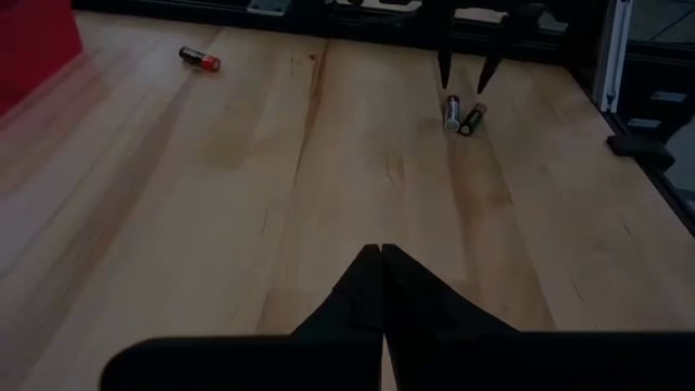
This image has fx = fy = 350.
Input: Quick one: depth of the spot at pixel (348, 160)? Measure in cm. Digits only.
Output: 31.4
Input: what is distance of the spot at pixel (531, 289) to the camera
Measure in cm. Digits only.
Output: 24.2
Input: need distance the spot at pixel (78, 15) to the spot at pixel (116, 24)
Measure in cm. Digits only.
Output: 5.5
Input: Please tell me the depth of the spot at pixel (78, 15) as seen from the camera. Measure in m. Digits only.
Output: 0.452
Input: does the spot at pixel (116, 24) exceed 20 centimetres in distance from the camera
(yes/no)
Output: Yes.
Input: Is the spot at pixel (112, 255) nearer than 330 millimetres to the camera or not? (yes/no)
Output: Yes.
